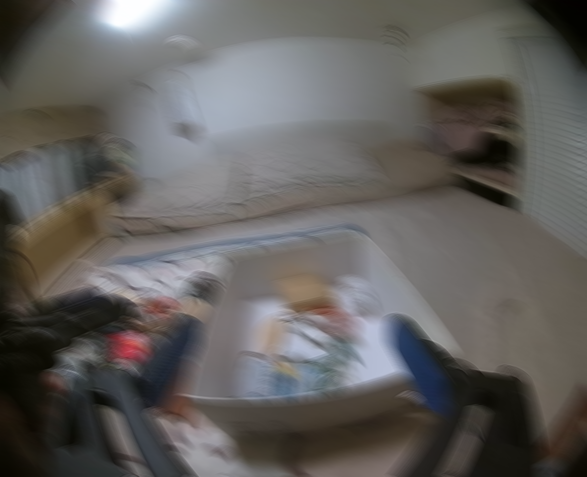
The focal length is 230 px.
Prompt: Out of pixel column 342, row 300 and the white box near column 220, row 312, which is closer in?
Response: the white box near column 220, row 312

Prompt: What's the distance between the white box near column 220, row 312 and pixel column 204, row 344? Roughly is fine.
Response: 8 cm

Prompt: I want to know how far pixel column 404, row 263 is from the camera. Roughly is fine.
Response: 52 cm

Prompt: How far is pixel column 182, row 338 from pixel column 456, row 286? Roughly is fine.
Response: 52 cm

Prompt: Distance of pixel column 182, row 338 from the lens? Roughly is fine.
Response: 9 cm

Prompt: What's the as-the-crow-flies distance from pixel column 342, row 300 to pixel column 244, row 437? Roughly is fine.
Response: 30 cm

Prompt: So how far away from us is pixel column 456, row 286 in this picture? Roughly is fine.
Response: 41 cm

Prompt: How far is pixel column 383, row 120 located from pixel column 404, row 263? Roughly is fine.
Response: 108 cm

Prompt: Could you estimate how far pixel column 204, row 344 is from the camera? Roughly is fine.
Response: 24 cm

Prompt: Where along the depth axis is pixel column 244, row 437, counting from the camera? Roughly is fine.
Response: 20 cm

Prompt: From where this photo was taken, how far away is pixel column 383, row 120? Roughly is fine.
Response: 115 cm

